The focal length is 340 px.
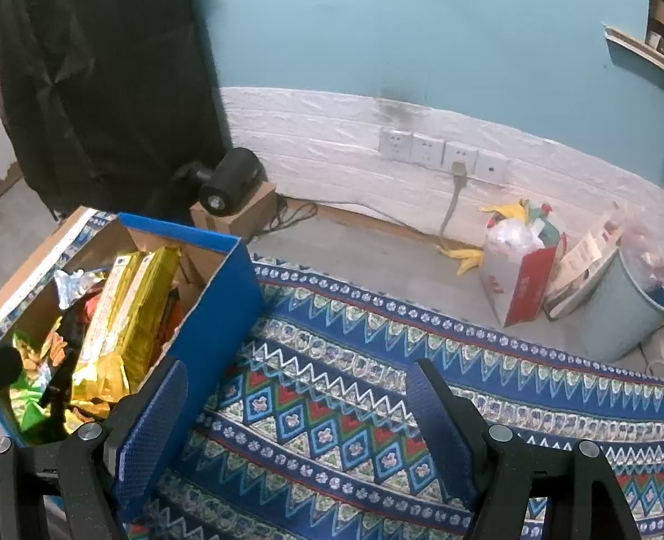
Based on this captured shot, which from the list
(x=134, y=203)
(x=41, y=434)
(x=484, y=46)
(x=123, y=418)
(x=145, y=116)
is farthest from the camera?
(x=134, y=203)

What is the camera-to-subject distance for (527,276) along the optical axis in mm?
672

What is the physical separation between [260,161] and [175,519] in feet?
3.37

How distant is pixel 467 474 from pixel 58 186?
1.02 m

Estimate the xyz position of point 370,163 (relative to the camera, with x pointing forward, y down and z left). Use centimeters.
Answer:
(91.6, -29.5, -11.1)

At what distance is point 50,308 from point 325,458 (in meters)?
0.37

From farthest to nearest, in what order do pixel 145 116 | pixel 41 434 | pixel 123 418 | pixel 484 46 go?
pixel 145 116 > pixel 484 46 > pixel 41 434 > pixel 123 418

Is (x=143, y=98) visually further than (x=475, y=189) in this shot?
No

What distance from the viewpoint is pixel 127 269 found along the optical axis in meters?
0.33

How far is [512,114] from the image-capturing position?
65.1cm

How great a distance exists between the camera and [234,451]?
285 mm

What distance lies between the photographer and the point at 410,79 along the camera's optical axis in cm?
70.3

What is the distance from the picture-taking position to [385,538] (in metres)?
0.24

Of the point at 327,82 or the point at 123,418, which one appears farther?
the point at 327,82

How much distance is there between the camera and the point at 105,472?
56mm

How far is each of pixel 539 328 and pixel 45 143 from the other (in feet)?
4.48

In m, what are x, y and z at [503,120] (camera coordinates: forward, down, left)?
(0.672, -0.346, -0.410)

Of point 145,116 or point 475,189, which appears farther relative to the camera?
point 475,189

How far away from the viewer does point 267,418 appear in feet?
1.03

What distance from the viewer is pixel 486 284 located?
82.2 centimetres

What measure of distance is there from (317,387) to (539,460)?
297 millimetres

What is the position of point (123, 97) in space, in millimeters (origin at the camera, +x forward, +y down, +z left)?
(620, -414, 481)

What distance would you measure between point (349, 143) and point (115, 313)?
30.61 inches
